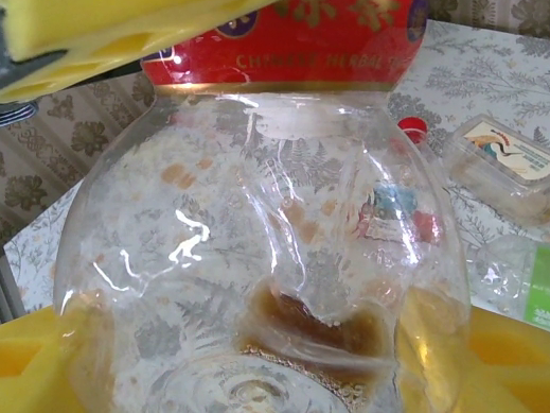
How long is the white label @ (515, 153) from one end to the other? Roughly is fine. 75 mm or so.
So how far away from us is the white label @ (515, 153) in this picture? Roughly is fine. That's 363 mm.
